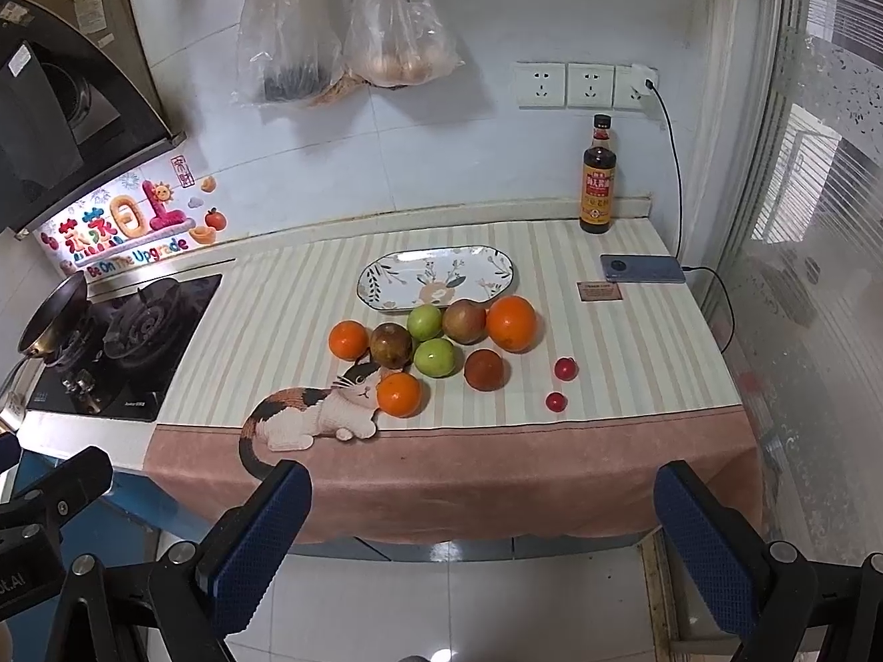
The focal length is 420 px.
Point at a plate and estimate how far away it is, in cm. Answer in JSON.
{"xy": [442, 275], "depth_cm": 73.3}
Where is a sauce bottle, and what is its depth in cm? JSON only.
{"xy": [598, 164], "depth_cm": 68.2}
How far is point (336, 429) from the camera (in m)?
0.55
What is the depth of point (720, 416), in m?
0.52
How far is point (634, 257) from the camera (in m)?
0.74
